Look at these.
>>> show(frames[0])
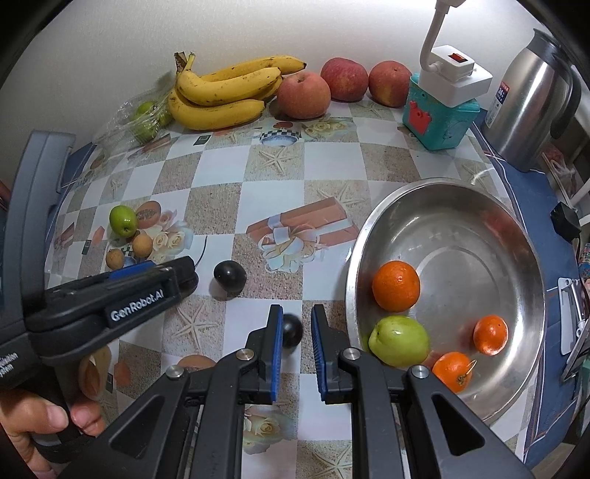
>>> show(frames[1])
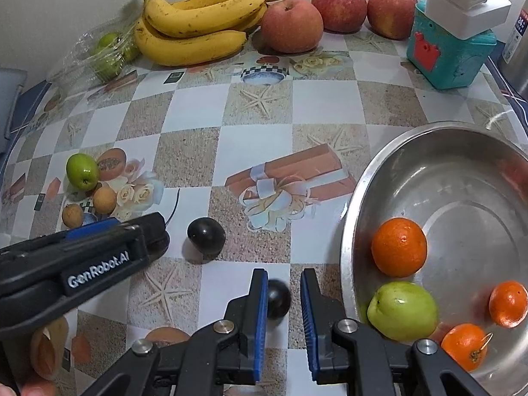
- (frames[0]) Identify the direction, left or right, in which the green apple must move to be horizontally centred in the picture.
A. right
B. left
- A
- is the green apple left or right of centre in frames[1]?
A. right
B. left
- B
